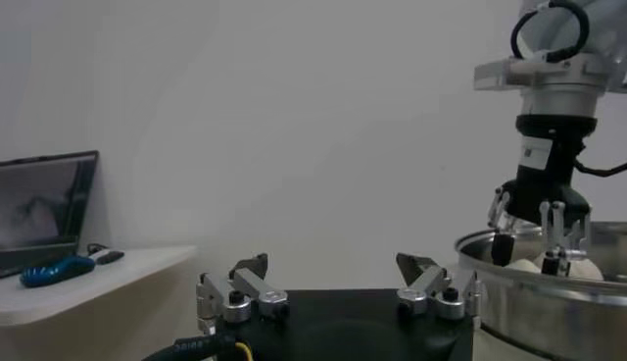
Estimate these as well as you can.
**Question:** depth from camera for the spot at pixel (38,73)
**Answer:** Roughly 76.6 cm.

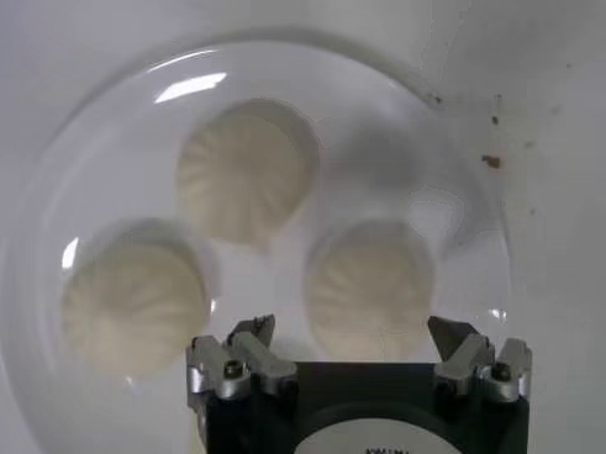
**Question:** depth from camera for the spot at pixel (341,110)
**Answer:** Roughly 26.0 cm.

